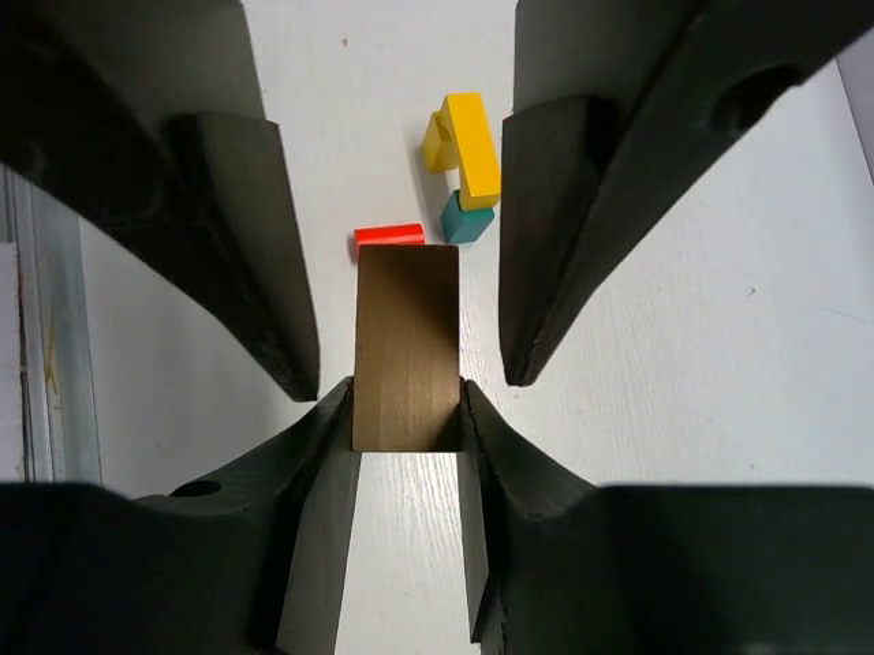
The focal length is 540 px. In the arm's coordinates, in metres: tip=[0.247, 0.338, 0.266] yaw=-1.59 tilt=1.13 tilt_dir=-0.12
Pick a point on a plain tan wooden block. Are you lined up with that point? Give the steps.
Plain tan wooden block: at (407, 382)
Where the gripper would land if lowered vertically: (414, 394)
Gap right in the image ≈ -0.006 m
Gap up in the image ≈ 0.001 m
Image right, in the arm's axes = (cos(yaw), sin(yaw)) = (cos(-1.59), sin(-1.59)) = (-0.019, -1.000)
Image up, in the arm's axes = (-sin(yaw), cos(yaw)) = (1.000, -0.019)
Move = gap right × image right + gap up × image up = -0.006 × (-0.019, -1.000) + 0.001 × (1.000, -0.019) = (0.001, 0.006) m
New position = tip + move = (0.247, 0.338) + (0.001, 0.006) = (0.248, 0.344) m
Length of the move = √(0.001² + 0.006²) = 0.006 m
Lined up (within 0.02 m)? 0.006 < 0.02, so yes
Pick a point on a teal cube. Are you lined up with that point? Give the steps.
Teal cube: at (462, 225)
Where the gripper would land if lowered vertically: (414, 394)
Gap right in the image ≈ 0.065 m
Gap up in the image ≈ 0.146 m
Image right, in the arm's axes = (cos(yaw), sin(yaw)) = (cos(-1.59), sin(-1.59)) = (-0.019, -1.000)
Image up, in the arm's axes = (-sin(yaw), cos(yaw)) = (1.000, -0.019)
Move = gap right × image right + gap up × image up = 0.065 × (-0.019, -1.000) + 0.146 × (1.000, -0.019) = (0.145, -0.068) m
New position = tip + move = (0.247, 0.338) + (0.145, -0.068) = (0.392, 0.270) m
Length of the move = √(0.145² + (-0.068)²) = 0.160 m
Lined up (within 0.02 m)? 0.160 ≥ 0.02, so no
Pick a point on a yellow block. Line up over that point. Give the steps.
Yellow block: at (462, 112)
Where the gripper would land if lowered vertically: (414, 394)
Gap right in the image ≈ 0.056 m
Gap up in the image ≈ 0.210 m
Image right, in the arm's axes = (cos(yaw), sin(yaw)) = (cos(-1.59), sin(-1.59)) = (-0.019, -1.000)
Image up, in the arm's axes = (-sin(yaw), cos(yaw)) = (1.000, -0.019)
Move = gap right × image right + gap up × image up = 0.056 × (-0.019, -1.000) + 0.210 × (1.000, -0.019) = (0.209, -0.060) m
New position = tip + move = (0.247, 0.338) + (0.209, -0.060) = (0.456, 0.278) m
Length of the move = √(0.209² + (-0.060)²) = 0.217 m
Already lined up (within 0.02 m)? 0.217 ≥ 0.02, so no
